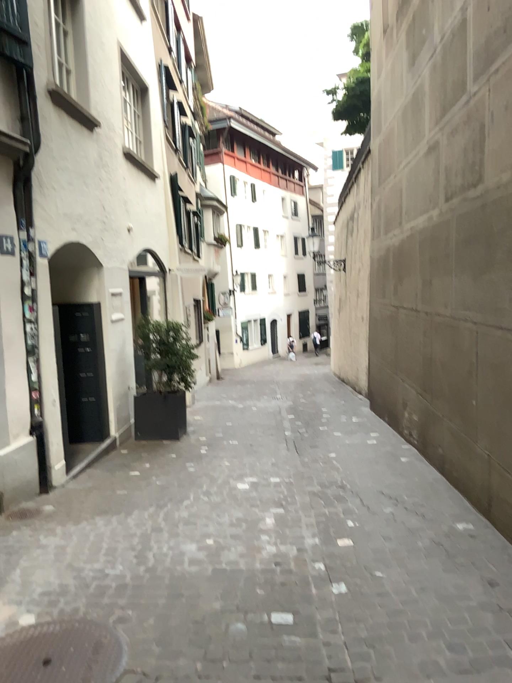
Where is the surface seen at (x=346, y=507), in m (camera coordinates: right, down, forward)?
(0.70, 1.32, 4.47)

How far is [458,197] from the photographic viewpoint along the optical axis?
441 cm

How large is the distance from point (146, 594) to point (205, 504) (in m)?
1.51

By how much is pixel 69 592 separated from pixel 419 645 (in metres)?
1.88

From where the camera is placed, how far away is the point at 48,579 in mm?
3342

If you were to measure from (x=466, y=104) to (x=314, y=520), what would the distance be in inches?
129

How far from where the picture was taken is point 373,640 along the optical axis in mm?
2639

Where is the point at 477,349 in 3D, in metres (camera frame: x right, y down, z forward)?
(1.61, 0.07, 4.15)

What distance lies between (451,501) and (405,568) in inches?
49.3

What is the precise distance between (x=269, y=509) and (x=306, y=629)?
1.73 metres

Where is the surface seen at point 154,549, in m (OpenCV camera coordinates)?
(-0.67, 1.38, 3.74)

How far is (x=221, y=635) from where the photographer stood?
8.95 feet

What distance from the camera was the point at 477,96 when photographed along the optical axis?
398cm

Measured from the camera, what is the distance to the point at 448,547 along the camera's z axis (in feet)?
11.8

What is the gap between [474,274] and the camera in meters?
4.15

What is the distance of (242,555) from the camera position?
3.63 m

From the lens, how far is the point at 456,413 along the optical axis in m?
4.64
